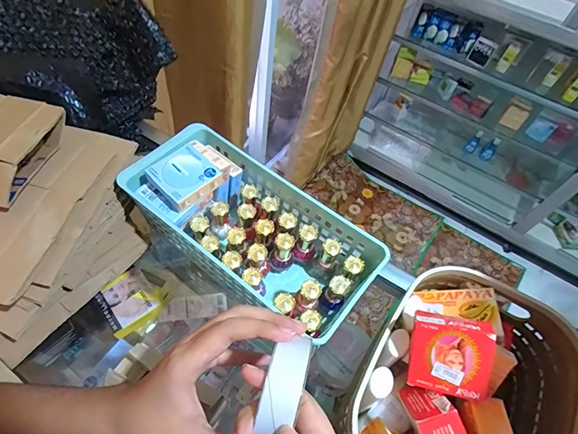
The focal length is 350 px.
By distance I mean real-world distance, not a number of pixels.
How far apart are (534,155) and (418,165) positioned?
54.3cm

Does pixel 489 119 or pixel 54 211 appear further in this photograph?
pixel 489 119

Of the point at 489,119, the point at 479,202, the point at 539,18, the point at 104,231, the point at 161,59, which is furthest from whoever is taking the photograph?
the point at 479,202

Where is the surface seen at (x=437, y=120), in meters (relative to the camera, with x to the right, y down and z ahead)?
(0.720, -0.464, 1.833)

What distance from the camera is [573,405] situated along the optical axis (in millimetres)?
296

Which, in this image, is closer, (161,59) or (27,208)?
(27,208)

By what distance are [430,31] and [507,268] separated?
1079 millimetres

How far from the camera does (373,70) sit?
1.518 m

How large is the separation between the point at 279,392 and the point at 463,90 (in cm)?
159.4

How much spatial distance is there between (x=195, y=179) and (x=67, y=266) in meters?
0.168

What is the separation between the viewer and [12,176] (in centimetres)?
34.2

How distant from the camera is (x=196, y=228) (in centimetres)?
39.9

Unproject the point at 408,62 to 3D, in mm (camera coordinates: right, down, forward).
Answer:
(485, -628, 1556)

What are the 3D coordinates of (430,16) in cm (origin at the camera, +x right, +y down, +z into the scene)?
(51.4, -72.9, 140.6)

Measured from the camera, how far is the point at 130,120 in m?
0.549

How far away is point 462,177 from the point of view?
5.919ft

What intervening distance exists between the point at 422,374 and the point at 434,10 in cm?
146.8

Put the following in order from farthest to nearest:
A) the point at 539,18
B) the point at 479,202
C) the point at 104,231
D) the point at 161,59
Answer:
the point at 479,202 → the point at 539,18 → the point at 161,59 → the point at 104,231

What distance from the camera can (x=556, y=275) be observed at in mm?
1631

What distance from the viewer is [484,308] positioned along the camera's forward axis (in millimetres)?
336

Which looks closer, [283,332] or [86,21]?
[283,332]

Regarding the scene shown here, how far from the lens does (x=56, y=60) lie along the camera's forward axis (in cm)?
46.2

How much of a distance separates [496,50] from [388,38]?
381 millimetres
